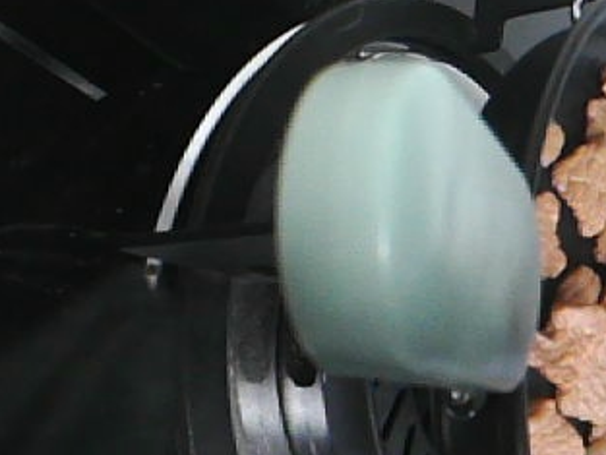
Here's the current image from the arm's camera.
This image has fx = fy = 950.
which nearer point [254, 229] vs point [62, 382]: point [62, 382]
farther-by point [198, 113] vs point [448, 130]: 12.7 cm
point [419, 161] depth (from camera): 8.4 cm
sensor-to-point [84, 111] distance: 19.8 cm
estimated 3D distance, point [198, 113] to point [254, 229]: 6.7 cm
